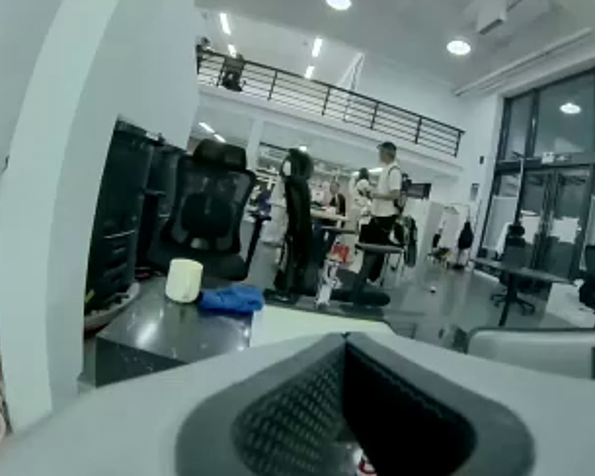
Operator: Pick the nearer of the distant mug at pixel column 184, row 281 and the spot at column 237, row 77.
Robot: distant mug at pixel column 184, row 281
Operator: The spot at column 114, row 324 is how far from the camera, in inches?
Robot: 22.3
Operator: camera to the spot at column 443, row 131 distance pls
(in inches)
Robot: 252.2
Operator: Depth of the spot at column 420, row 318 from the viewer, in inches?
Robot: 117.7
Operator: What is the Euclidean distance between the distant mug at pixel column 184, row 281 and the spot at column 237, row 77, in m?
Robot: 6.312
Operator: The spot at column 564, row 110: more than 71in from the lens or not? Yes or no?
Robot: Yes.
